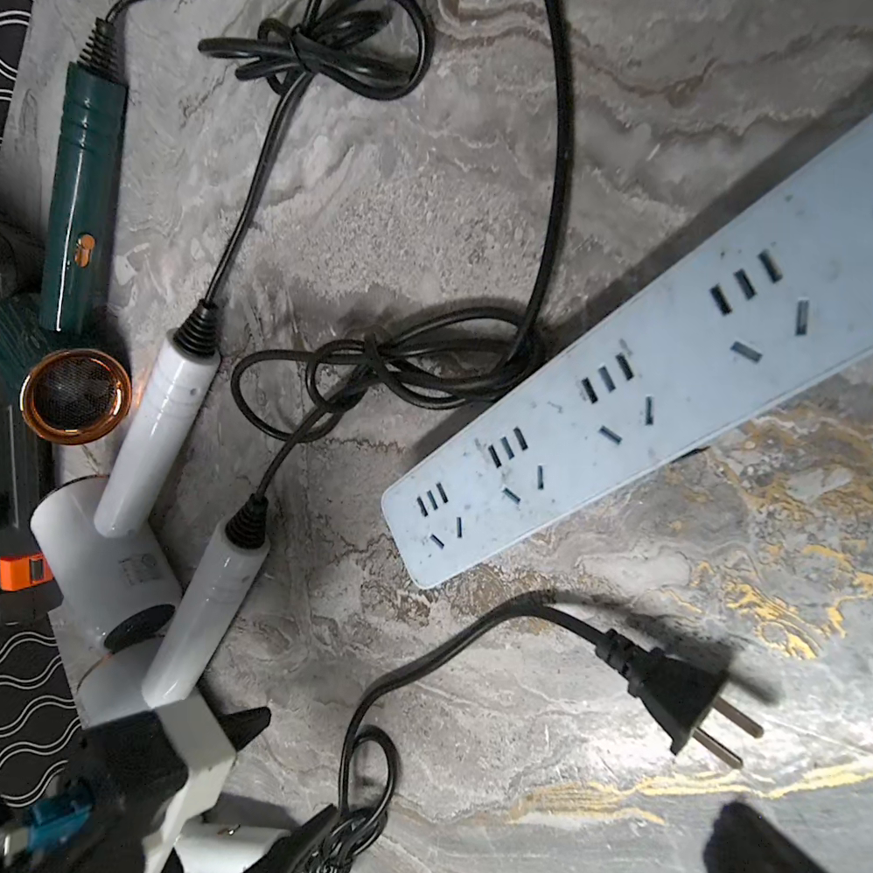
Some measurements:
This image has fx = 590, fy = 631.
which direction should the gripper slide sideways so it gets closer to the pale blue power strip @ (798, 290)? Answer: Right
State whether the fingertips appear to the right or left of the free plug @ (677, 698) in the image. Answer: Left
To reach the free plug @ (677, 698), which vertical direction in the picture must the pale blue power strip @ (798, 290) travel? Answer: Down
